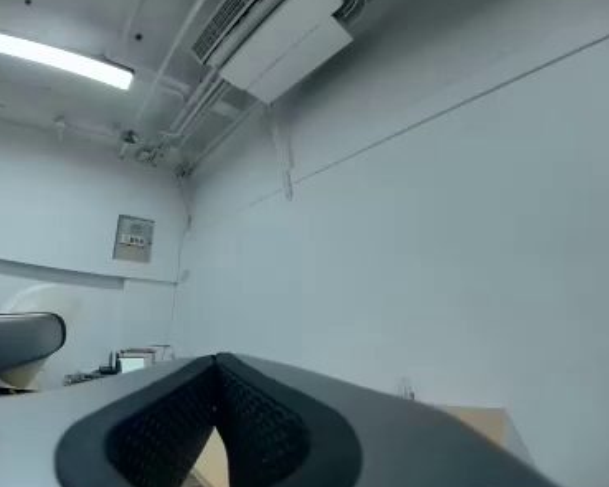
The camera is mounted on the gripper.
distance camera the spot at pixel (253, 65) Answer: around 145 cm
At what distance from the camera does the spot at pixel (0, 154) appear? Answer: around 116 cm
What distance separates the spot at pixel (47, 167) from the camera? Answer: around 156 cm
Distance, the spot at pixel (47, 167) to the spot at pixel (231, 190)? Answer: around 199 cm
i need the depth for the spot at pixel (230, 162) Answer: around 238 cm
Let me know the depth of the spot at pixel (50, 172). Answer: around 159 cm
